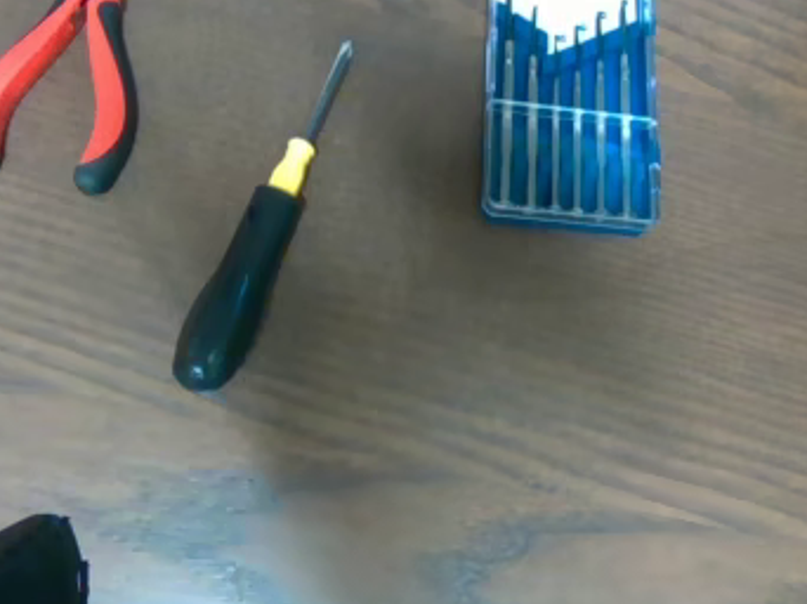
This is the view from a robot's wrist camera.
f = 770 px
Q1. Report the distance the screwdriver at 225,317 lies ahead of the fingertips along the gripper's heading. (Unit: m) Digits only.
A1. 0.163

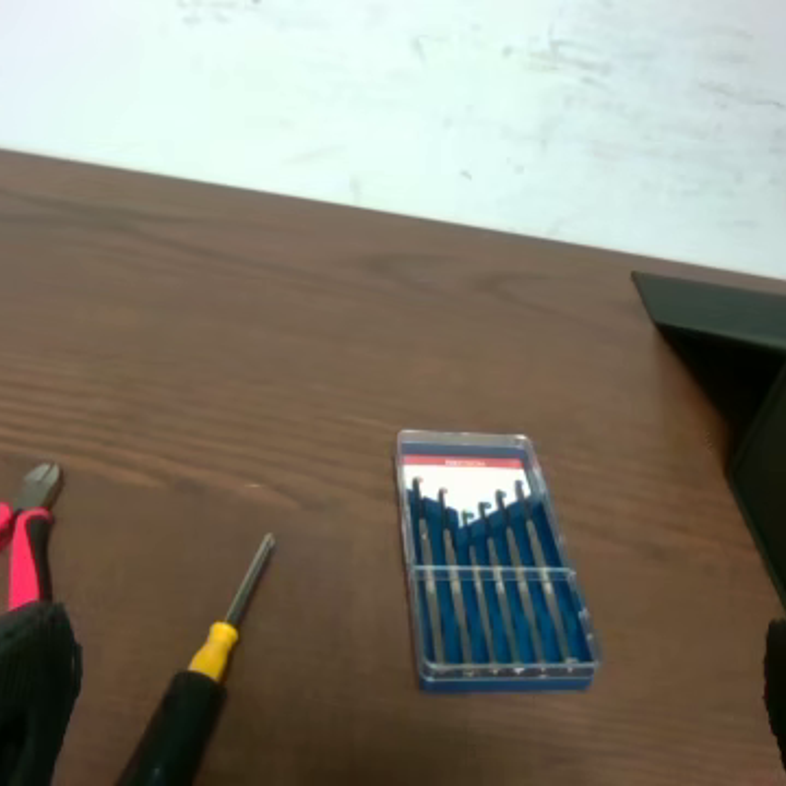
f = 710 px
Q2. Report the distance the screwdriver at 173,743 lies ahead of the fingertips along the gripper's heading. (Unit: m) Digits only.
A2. 0.078

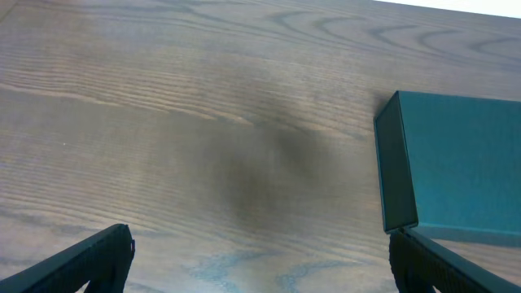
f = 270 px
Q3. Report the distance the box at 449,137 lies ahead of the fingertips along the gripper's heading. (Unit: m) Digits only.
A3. 0.228

